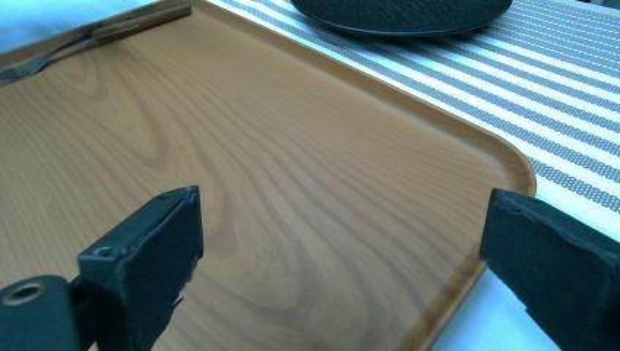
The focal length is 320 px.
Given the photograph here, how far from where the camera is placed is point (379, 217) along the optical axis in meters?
0.160

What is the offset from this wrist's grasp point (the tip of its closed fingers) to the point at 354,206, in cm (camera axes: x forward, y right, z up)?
(5.2, 1.4, -1.0)

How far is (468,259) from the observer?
0.142 meters

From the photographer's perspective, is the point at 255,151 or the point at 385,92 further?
the point at 385,92

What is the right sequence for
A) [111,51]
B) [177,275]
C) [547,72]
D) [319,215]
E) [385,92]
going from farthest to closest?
1. [111,51]
2. [547,72]
3. [385,92]
4. [319,215]
5. [177,275]

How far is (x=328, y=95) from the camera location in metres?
0.228

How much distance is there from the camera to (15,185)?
186mm

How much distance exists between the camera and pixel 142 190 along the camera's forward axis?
0.178 m

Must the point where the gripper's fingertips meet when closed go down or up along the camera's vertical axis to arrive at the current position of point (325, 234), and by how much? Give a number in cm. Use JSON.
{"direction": "down", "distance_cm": 2.2}

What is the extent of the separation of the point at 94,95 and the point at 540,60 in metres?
0.354

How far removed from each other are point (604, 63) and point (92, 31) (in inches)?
17.51

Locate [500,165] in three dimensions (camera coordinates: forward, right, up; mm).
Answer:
(176, 107, 5)

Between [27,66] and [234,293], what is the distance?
0.288 metres

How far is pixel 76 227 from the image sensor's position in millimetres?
164

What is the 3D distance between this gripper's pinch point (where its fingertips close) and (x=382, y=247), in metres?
0.052

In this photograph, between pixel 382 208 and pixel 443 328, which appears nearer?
pixel 443 328

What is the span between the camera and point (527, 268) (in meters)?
0.076

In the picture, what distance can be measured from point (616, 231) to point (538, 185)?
37 mm

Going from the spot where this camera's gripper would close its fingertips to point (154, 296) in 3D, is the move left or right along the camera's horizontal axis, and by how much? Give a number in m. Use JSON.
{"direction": "left", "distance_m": 0.040}

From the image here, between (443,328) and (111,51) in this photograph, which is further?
(111,51)

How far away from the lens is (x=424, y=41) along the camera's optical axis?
0.924 feet

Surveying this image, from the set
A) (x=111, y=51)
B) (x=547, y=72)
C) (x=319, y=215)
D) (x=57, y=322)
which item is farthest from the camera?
(x=111, y=51)

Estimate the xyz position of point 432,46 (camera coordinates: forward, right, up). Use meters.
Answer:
(0.276, 0.107, 0.113)

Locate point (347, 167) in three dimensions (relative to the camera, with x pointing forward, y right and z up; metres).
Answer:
(0.183, 0.022, 0.004)

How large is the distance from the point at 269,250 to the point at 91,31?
298 millimetres

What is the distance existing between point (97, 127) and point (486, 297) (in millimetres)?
249

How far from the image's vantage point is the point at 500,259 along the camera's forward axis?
0.278ft
